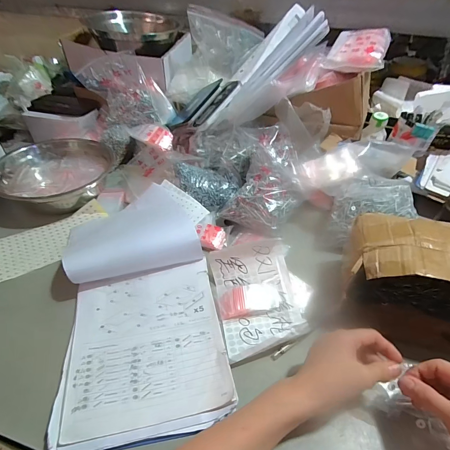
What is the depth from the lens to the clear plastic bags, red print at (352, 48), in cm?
64.5
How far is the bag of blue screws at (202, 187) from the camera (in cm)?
63.3
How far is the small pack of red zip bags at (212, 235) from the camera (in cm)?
57.5
